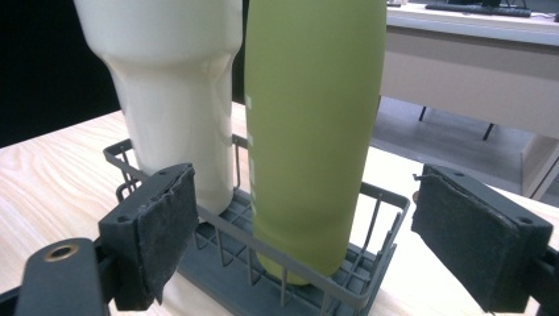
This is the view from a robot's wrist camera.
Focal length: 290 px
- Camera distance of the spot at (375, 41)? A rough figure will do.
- 12 cm
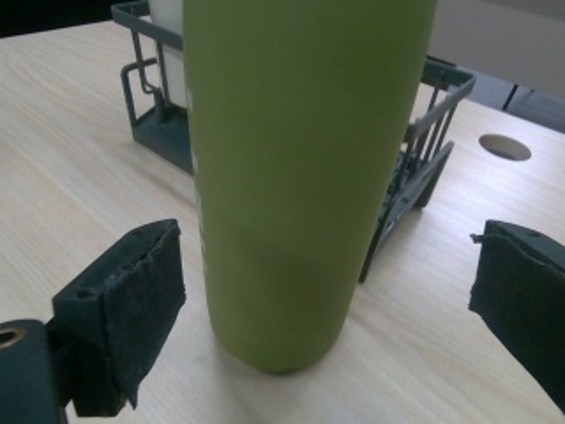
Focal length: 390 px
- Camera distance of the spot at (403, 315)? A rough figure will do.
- 22 cm
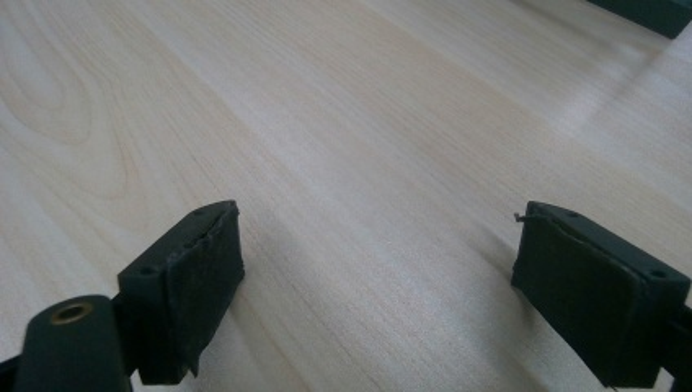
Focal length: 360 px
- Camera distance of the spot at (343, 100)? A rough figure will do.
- 13 cm
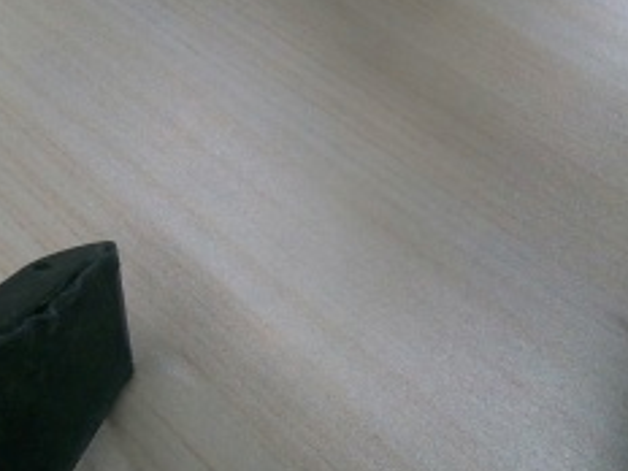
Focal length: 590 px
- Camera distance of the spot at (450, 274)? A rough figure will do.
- 10 cm
